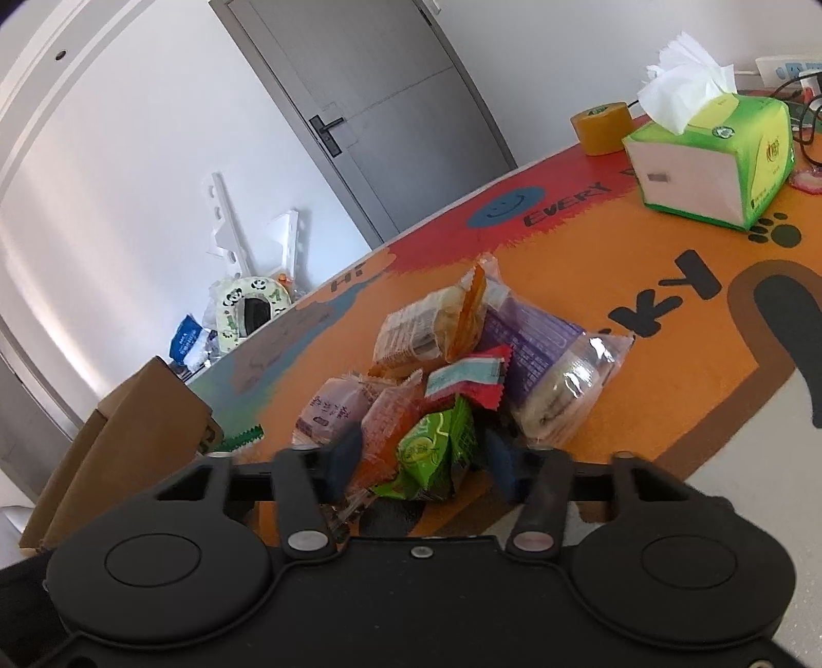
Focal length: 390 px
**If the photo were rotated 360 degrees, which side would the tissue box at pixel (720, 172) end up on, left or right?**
Right

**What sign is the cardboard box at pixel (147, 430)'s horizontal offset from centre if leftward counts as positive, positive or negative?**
Positive

